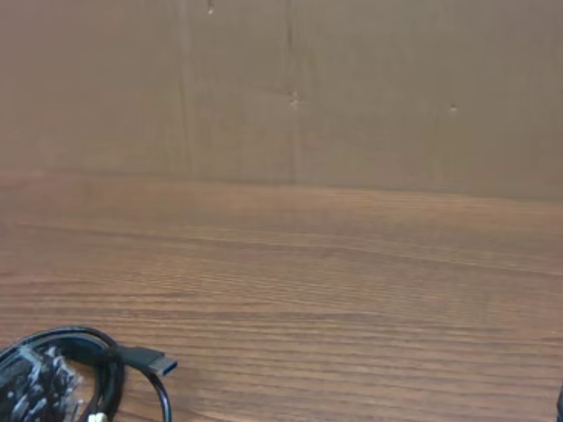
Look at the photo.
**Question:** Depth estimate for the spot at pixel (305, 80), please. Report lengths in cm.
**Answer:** Its depth is about 60.4 centimetres.

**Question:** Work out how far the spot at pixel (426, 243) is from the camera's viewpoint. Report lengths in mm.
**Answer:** It's about 505 millimetres away.

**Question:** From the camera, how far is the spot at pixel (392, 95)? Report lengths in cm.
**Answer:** About 58.3 centimetres from the camera.

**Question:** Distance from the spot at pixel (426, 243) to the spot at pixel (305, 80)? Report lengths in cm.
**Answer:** roughly 24.9 centimetres

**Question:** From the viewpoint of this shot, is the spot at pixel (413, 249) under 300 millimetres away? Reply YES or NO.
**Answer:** NO

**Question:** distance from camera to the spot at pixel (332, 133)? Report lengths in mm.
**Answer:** Somewhere near 624 millimetres.

